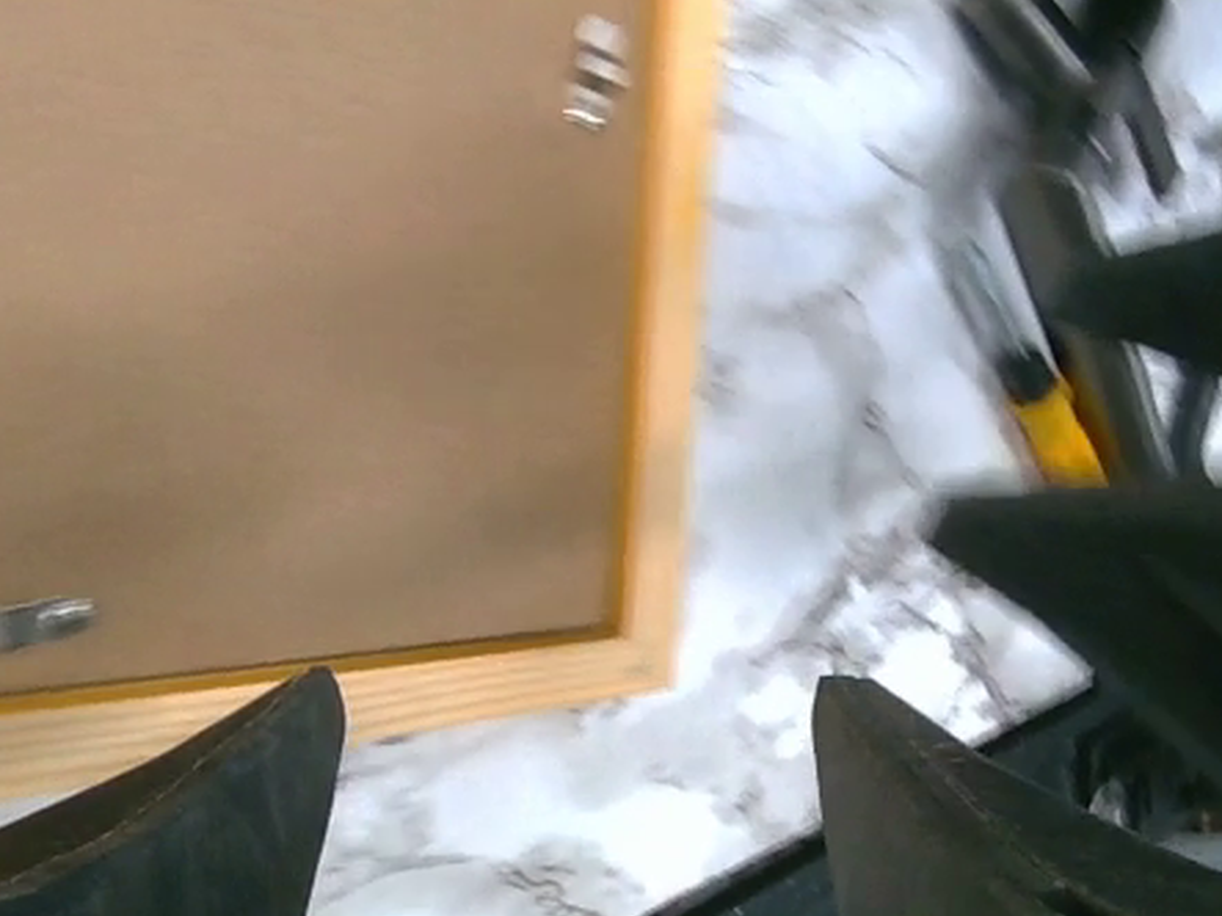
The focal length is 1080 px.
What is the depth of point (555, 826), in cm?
27.3
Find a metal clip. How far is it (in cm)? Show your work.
Position in the image: (602, 45)
Edges: (591, 130), (606, 21)
Span in pixels = √((606 - 591)² + (130 - 21)²) = 110 px
Physical span ≈ 2.3 cm
Distance from the camera = focal length · physical span / span in pixels = 1080 · 2.3 / 110 = 22.6 cm
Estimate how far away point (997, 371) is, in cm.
34.6
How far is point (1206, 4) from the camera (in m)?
0.384
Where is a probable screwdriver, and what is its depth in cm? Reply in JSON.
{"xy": [1038, 395], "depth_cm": 34.3}
